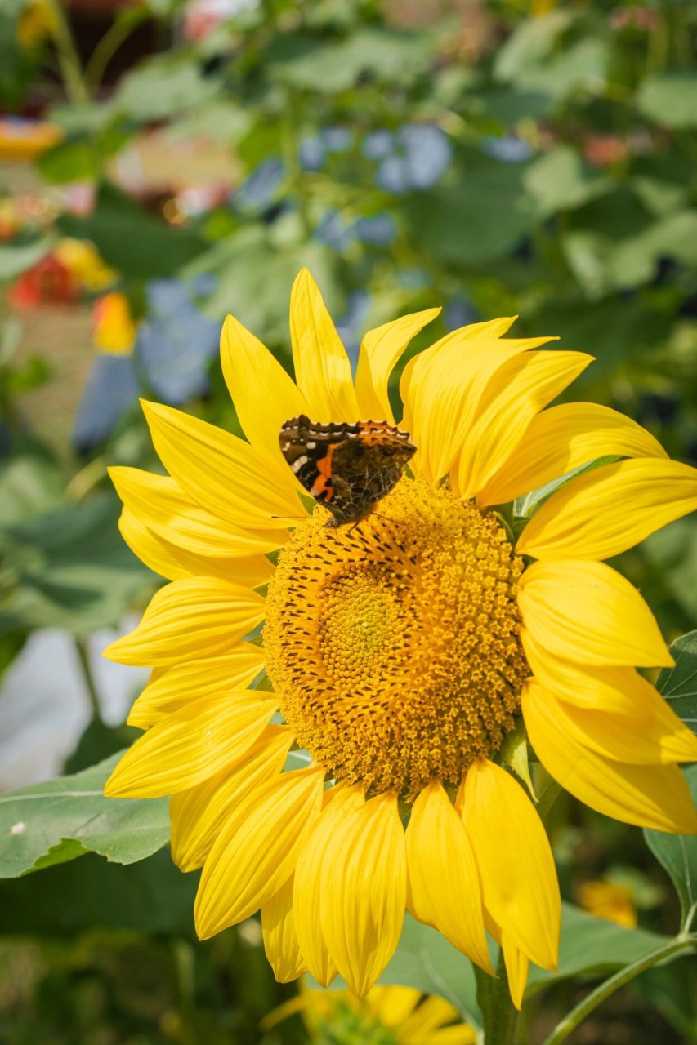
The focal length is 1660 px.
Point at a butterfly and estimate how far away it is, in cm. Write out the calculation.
Location: (346, 462)
Edges: (280, 451), (401, 473)
Size in the image = sqrt((401 - 280)^2 + (473 - 451)^2) = 123 px
Actual size: about 3.3 cm
Depth = focal length * actual size / size in the image = 1660 * 3.3 / 123 = 44.5 cm
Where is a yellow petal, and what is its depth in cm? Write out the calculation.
Location: (513, 860)
Edges: (481, 760), (547, 967)
Size in the image = sqrt((547 - 481)^2 + (967 - 760)^2) = 217 px
Actual size: about 5.4 cm
Depth = focal length * actual size / size in the image = 1660 * 5.4 / 217 = 41.3 cm
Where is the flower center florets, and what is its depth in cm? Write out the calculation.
Location: (399, 638)
Edges: (383, 789), (414, 482)
Size in the image = sqrt((414 - 383)^2 + (789 - 482)^2) = 309 px
Actual size: about 8.5 cm
Depth = focal length * actual size / size in the image = 1660 * 8.5 / 309 = 45.7 cm
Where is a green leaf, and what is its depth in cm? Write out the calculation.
Location: (458, 973)
Edges: (383, 973), (667, 937)
Size in the image = sqrt((667 - 383)^2 + (973 - 937)^2) = 286 px
Actual size: about 9.4 cm
Depth = focal length * actual size / size in the image = 1660 * 9.4 / 286 = 54.6 cm
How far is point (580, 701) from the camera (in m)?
0.403
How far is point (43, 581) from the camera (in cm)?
78.4
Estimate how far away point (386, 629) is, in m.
0.458
